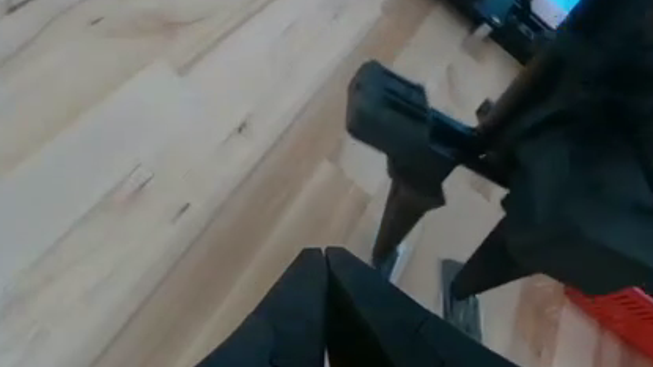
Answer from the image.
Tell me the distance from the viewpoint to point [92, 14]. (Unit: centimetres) Depth: 32.4 centimetres.
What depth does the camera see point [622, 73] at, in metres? 0.208 metres or so.
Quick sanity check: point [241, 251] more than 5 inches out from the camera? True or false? true
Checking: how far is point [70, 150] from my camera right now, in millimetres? I'd estimate 275 millimetres.
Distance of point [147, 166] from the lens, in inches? 11.6 inches, roughly.
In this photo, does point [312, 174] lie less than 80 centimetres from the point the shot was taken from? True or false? true
